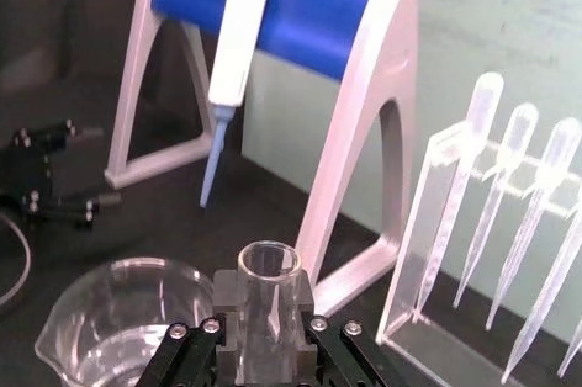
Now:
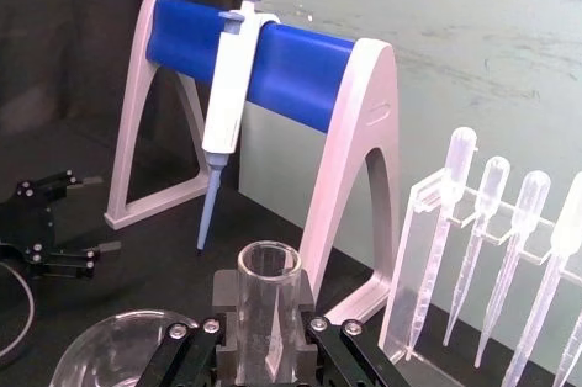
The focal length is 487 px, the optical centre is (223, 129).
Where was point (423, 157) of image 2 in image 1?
[432, 126]
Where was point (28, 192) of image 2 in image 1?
[26, 141]
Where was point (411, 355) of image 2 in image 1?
[417, 318]
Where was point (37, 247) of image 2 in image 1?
[34, 195]
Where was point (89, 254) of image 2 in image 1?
[88, 205]
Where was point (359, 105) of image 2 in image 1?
[377, 50]
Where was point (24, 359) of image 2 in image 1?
[19, 311]
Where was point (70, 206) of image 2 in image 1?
[70, 163]
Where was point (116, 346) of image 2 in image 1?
[115, 300]
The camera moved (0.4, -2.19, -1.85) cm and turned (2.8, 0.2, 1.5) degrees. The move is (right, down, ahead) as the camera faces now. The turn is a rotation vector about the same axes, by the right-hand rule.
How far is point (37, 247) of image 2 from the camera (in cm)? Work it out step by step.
Match in image 1: (34, 195)
Lens distortion: small
Corrected for the turn = (34, 195) rotated by (-2.8, -0.2, -1.5) degrees = (33, 225)
Parallax in y = 225 − 247 = -22 px
Pixels from centre = 225 − 129 = 96 px
Depth = (focal length × move down − pixels from centre × move ahead) ÷ parallax = (487 × (-2.19) − 96 × (-1.85)) ÷ (-22) = (-1066.53 − (-177.6)) ÷ (-22) = -888.93 ÷ (-22) = 40.4 cm
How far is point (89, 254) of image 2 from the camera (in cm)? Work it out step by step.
Match in image 1: (88, 205)
Lens distortion: small
Corrected for the turn = (88, 205) rotated by (-2.8, -0.2, -1.5) degrees = (87, 233)
Parallax in y = 233 − 254 = -21 px
Pixels from centre = 233 − 129 = 104 px
Depth = (focal length × move down − pixels from centre × move ahead) ÷ parallax = (487 × (-2.19) − 104 × (-1.85)) ÷ (-21) = (-1066.53 − (-192.4)) ÷ (-21) = -874.13 ÷ (-21) = 41.6 cm
